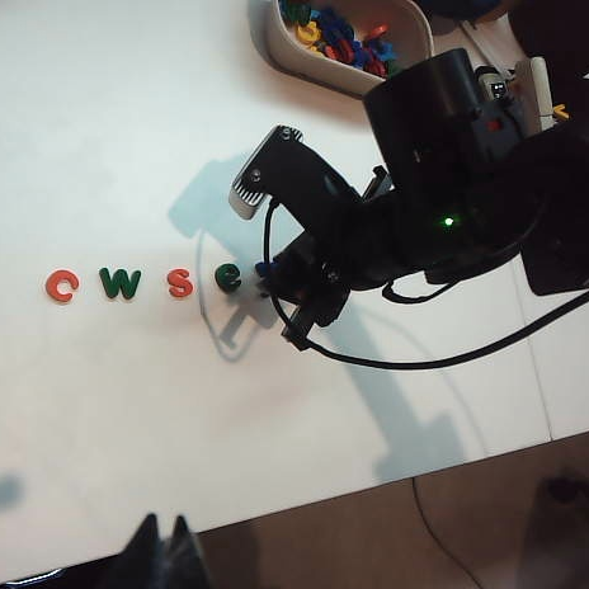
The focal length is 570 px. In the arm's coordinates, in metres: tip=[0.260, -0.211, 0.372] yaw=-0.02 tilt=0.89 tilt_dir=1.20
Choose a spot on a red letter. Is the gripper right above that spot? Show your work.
Red letter: pixel (177, 278)
Going straight down, the gripper lands at: (4, 497)
Offset right in the image ≈ 0.112 m
Offset up in the image ≈ 0.174 m
Image right, in the arm's axes = (cos(yaw), sin(yaw)) = (cos(-0.02), sin(-0.02)) = (1.000, -0.020)
Image up, in the arm's axes = (-sin(yaw), cos(yaw)) = (0.020, 1.000)
Move = offset right × image right + offset up × image up = 0.112 × (1.000, -0.020) + 0.174 × (0.020, 1.000) = (0.115, 0.172) m
Target = tip + move = (0.260, -0.211) + (0.115, 0.172) = (0.375, -0.039) m
Distance to move = √(0.115² + 0.172²) = 0.207 m
Lined up (within 0.02 m)? 0.207 ≥ 0.02, so no
